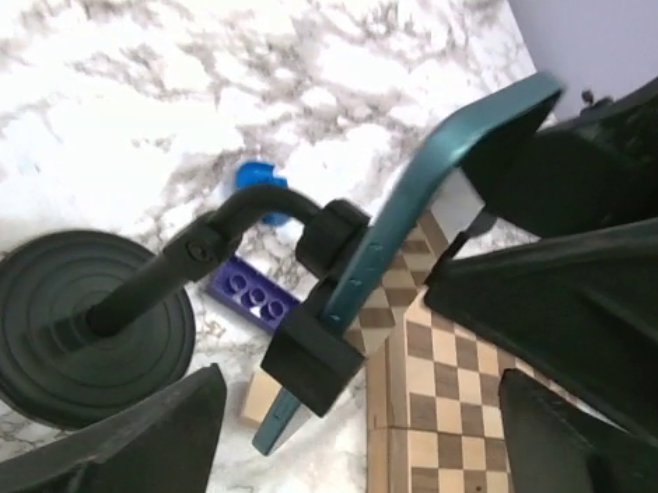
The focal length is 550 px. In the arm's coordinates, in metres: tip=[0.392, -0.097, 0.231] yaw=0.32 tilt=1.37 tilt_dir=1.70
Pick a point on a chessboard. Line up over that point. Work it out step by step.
Chessboard: at (385, 307)
Spot straight below the gripper: (107, 467)
Offset right in the image ~ -0.010 m (measured parallel to the ground, though from here the point appears right of the landing spot)
Offset up in the image ~ 0.013 m
Image right, in the arm's axes = (cos(yaw), sin(yaw)) = (cos(0.32), sin(0.32)) = (0.949, 0.315)
Image up, in the arm's axes = (-sin(yaw), cos(yaw)) = (-0.315, 0.949)
Move = offset right * image right + offset up * image up = -0.010 * (0.949, 0.315) + 0.013 * (-0.315, 0.949) = (-0.014, 0.009) m
Target = tip + move = (0.392, -0.097) + (-0.014, 0.009) = (0.378, -0.088) m
Length of the move = sqrt((-0.014)**2 + 0.009**2) = 0.017 m
Already lined up (within 0.02 m)? 0.017 < 0.02, so yes
